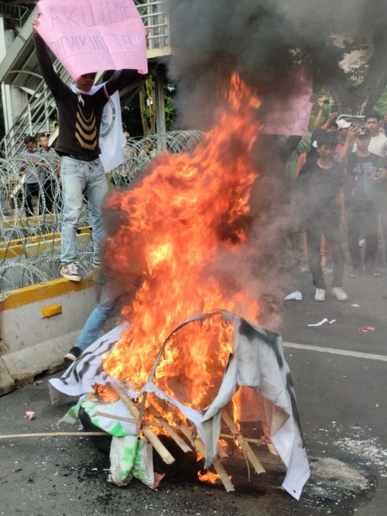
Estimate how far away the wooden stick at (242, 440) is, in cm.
360.7
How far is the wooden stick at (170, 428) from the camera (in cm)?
365.4
